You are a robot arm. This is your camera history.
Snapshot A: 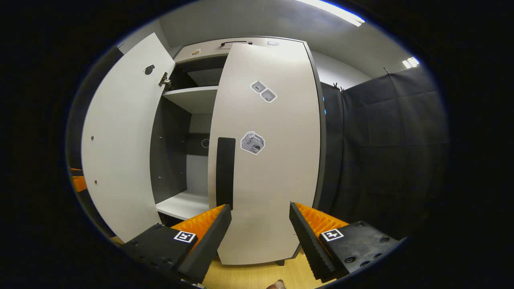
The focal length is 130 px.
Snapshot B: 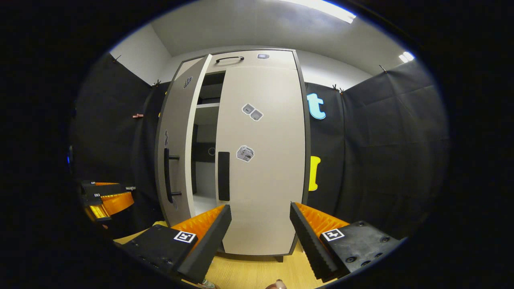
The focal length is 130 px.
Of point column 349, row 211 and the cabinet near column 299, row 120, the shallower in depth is the cabinet near column 299, row 120.
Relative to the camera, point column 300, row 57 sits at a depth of 120.2 cm.
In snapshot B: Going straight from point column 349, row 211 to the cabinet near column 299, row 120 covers 103.6 cm.
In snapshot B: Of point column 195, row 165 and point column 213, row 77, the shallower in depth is point column 213, row 77.
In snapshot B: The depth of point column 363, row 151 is 73.9 cm.
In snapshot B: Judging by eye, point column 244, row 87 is 31.9 cm from the camera.
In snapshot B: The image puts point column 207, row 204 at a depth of 47.3 cm.
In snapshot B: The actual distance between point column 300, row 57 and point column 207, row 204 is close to 192.5 cm.
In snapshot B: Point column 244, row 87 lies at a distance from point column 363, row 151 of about 98.2 cm.
